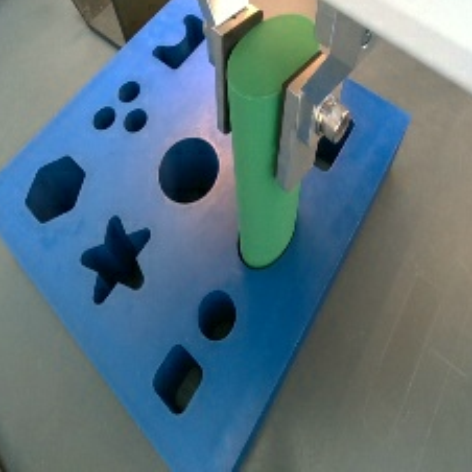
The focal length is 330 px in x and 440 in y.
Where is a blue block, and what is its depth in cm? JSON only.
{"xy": [197, 345], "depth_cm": 18.5}
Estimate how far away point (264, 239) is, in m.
0.184
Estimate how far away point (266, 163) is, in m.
0.145
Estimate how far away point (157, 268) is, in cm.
20.5
